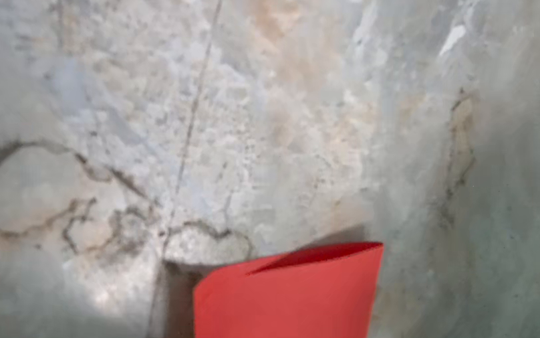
Would you say the spot at pixel (501, 326) sits under 100 mm away from the camera?
Answer:
No.
i need the depth for the spot at pixel (3, 186)
Use mm. Leave out the unit.
Answer:
61
How much farther into the scene does the spot at pixel (381, 323) lie than the spot at pixel (307, 222), in mm? Leave out the unit.
Answer:
29
